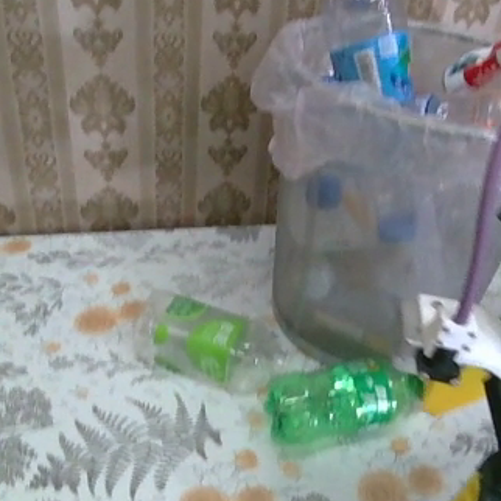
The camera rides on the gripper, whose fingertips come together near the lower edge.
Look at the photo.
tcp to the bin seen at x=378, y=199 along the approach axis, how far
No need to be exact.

37 centimeters forward.

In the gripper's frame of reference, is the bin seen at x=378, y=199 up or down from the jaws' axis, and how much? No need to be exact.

It's 9 centimeters down.

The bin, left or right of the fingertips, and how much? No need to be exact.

That's 7 centimeters right.

